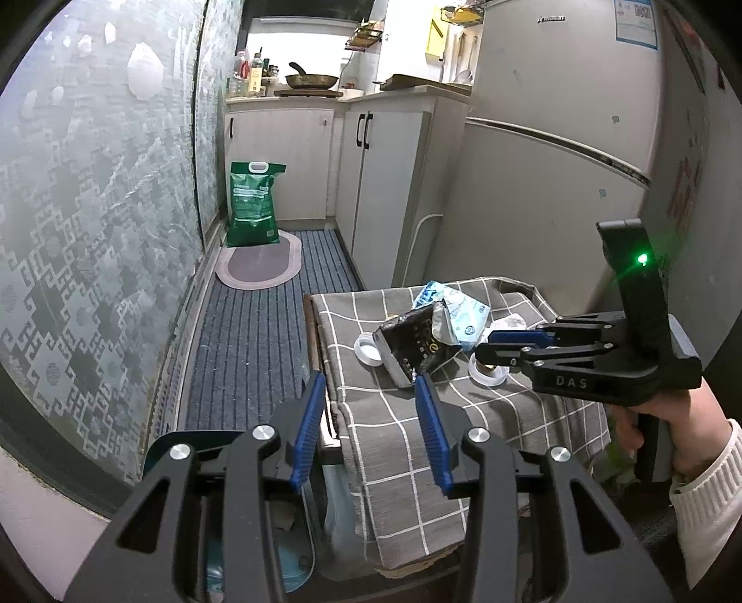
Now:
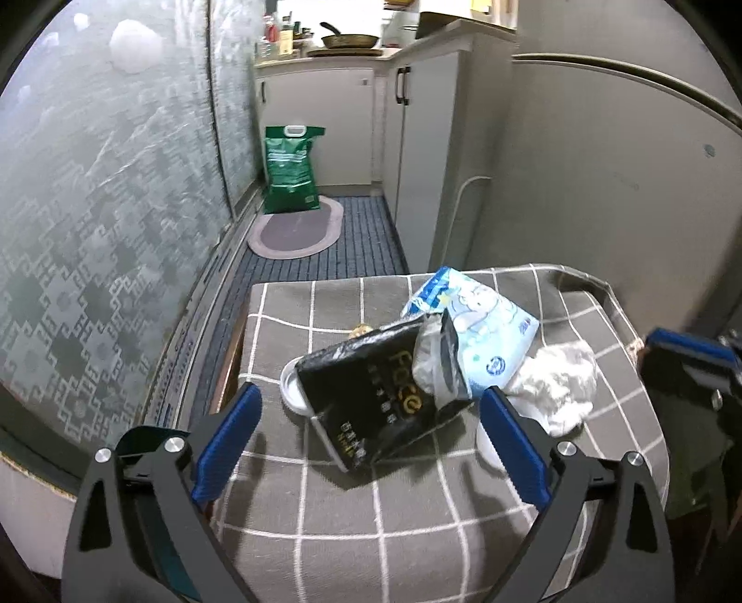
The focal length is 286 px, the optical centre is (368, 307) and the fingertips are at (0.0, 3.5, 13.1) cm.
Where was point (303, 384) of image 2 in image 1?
[384, 336]
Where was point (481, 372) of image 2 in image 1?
[462, 334]
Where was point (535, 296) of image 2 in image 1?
[485, 296]
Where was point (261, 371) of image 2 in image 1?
[342, 342]
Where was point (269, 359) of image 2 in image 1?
[343, 336]
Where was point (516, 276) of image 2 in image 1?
[472, 284]
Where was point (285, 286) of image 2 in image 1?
[336, 297]
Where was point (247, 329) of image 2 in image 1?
[324, 320]
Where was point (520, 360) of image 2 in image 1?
[482, 328]
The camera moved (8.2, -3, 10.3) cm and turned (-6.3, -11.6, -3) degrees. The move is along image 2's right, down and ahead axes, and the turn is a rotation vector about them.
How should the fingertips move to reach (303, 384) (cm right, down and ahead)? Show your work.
In image 1: (384, 336)
Lens distortion: small
Without the rotation = (384, 336) rotated by (6.3, 11.6, 3) degrees = (443, 307)
Shift in x = 443 - 303 = 140 px
Pixels from centre = 443 - 368 = 75 px
Depth = (focal length * move right - pixels from centre * move ahead) / shift = (286 * 8.2 - 75 * 10.3) / 140 = (2345.2 - 772.5) / 140 = 1572.7 / 140 = 11.2 cm
Right of the camera: about -2.7 cm
Down from the camera: about 3.2 cm
Offset = (right, down, depth) - fingertips = (-2.7, 3.2, 11.2) - (0.0, 3.5, 13.1) = (-2.7, -0.3, -1.9) cm
Would the fingertips close on that exact spot? maybe
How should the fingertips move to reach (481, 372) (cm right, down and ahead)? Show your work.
In image 1: (462, 334)
Lens distortion: small
Without the rotation = (462, 334) rotated by (6.3, 11.6, 3) degrees = (530, 310)
Shift in y = 310 - 372 = -62 px
Pixels from centre = 310 - 307 = 3 px
Depth = (focal length * move down - pixels from centre * move ahead) / shift = (286 * (-3) - 3 * 10.3) / (-62) = (-858 - 30.9) / (-62) = -888.9 / (-62) = 14.3 cm
Right of the camera: about 6.1 cm
Down from the camera: about 3.5 cm
Offset = (right, down, depth) - fingertips = (6.1, 3.5, 14.3) - (0.0, 3.5, 13.1) = (6.1, 0.0, 1.2) cm
Would the fingertips close on that exact spot? no
